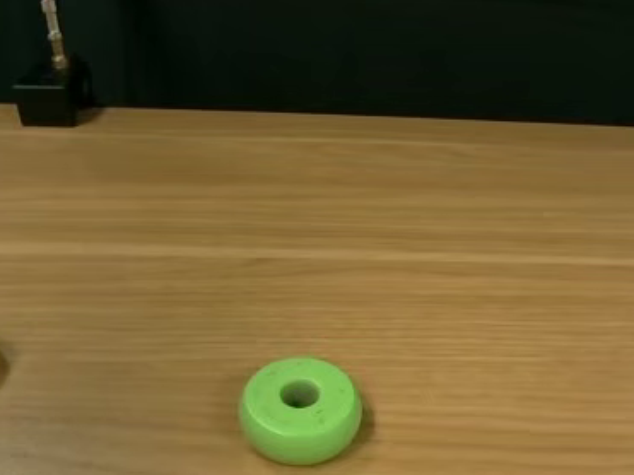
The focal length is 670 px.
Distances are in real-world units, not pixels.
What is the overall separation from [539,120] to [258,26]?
0.293m

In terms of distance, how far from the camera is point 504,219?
454mm

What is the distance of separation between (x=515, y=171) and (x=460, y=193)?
6.3 cm

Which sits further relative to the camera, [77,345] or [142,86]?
[142,86]

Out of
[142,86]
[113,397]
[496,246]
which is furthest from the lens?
[142,86]

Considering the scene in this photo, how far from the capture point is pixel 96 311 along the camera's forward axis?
0.364m

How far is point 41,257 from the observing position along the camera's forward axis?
40.9 centimetres

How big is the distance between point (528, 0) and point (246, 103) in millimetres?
290

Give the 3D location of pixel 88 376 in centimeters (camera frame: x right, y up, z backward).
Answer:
(-11.0, -6.8, -32.2)

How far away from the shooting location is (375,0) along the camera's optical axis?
0.633 meters

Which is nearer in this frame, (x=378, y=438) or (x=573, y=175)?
(x=378, y=438)

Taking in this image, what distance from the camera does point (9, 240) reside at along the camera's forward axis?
1.391 ft

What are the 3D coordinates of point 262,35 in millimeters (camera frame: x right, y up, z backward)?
(-52, 195, -660)

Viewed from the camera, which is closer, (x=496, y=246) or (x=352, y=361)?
(x=352, y=361)

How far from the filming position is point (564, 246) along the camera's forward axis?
42.7 cm

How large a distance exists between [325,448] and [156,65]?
0.518 m

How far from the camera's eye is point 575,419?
29.9 cm

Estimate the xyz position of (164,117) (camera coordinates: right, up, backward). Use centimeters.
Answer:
(-13.1, 10.4, -59.3)

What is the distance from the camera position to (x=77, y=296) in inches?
14.79

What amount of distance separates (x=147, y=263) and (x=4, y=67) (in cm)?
38.9

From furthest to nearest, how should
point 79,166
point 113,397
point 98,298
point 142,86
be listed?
1. point 142,86
2. point 79,166
3. point 98,298
4. point 113,397

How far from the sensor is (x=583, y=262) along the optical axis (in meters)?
0.411

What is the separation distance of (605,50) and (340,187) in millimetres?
329
